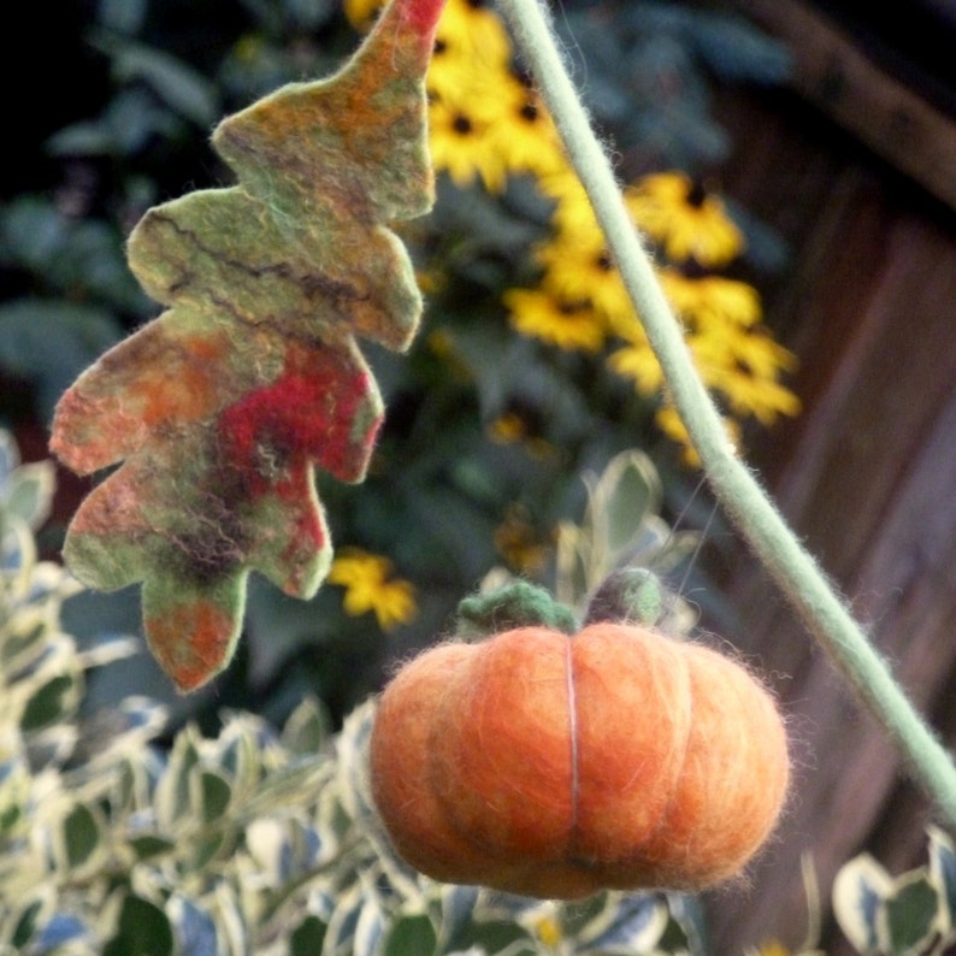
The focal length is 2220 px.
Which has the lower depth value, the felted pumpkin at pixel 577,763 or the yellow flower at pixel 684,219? Closer: the felted pumpkin
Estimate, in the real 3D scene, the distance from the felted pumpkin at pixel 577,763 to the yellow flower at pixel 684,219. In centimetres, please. They're about 70.7 cm apart.
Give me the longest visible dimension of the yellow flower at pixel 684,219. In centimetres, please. close to 5.9 cm
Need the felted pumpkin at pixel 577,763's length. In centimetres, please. 6.8 cm end to end.
